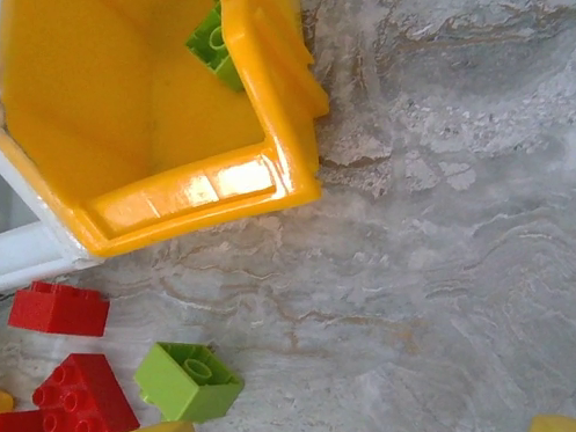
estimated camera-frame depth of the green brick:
18 centimeters
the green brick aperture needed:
4 centimeters
